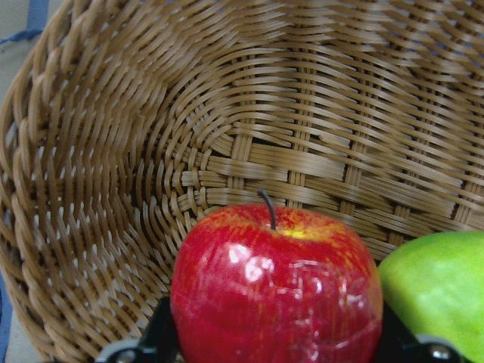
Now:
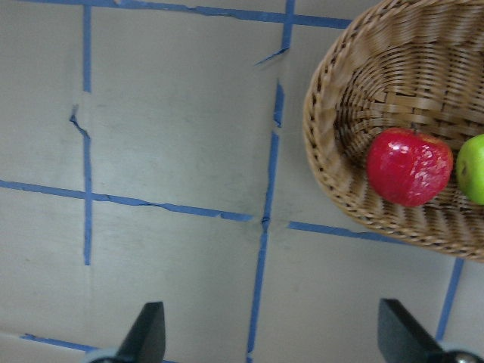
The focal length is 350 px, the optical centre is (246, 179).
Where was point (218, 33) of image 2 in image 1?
out of view
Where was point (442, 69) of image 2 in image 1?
[344, 99]
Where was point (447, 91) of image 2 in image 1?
[352, 142]
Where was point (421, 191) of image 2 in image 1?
out of view
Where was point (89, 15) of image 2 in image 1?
out of view
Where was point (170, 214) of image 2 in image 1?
out of view
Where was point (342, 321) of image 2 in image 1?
out of view
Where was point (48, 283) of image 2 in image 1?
out of view
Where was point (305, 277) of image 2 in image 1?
out of view
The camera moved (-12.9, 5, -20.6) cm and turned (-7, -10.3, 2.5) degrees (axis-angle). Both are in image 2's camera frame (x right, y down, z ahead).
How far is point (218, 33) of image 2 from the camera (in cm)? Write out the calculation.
Same point in image 1: out of view, so can't triangulate
Depth ≈ 39.6 cm
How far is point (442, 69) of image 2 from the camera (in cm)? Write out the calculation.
Same point in image 1: (344, 99)
Lens distortion: small
Corrected for the turn = (344, 99) rotated by (7, 10.3, -2.5) degrees = (417, 39)
Disparity in y = 39 - 69 = -30 px
Pixels from centre = 39 - 179 = -140 px
Depth = (focal length × move down - pixels from centre × move ahead) / disparity = (350 × 5 - (-140) × (-20.6)) / (-30) = (1750 - 2884) / (-30) = -1134 / (-30) = 37.8 cm
